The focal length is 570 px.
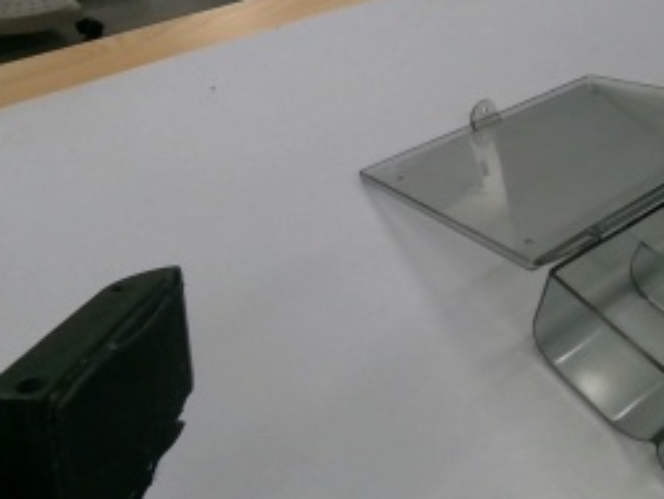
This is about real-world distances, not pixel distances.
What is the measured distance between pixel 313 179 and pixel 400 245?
64 millimetres

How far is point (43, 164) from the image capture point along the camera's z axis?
31.9cm

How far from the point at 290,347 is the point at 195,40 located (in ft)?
0.999

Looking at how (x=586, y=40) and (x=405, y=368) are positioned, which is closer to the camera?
(x=405, y=368)

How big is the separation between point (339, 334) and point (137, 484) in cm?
16.4

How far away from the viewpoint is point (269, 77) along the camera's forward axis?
373 mm

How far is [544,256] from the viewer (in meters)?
0.206

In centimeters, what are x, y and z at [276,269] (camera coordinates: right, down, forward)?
(-2.5, 0.9, 26.3)

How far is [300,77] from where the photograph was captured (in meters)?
0.373

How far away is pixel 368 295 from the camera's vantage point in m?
0.251

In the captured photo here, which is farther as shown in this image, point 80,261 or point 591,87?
point 591,87

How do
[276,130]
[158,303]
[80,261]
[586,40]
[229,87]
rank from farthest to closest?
[586,40], [229,87], [276,130], [80,261], [158,303]

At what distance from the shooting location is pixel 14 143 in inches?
13.03

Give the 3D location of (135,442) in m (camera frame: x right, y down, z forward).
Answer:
(-0.025, 0.025, 0.075)

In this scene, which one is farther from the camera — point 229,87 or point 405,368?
point 229,87

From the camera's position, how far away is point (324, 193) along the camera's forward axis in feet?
0.975

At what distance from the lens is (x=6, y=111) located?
1.156 feet

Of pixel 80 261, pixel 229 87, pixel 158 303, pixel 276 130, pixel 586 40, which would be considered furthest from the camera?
pixel 586 40

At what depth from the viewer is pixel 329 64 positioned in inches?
15.06

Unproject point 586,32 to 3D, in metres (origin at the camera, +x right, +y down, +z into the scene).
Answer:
(0.188, -0.160, 0.410)

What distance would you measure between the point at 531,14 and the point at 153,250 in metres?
0.337

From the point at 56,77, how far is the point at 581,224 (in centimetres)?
36.1
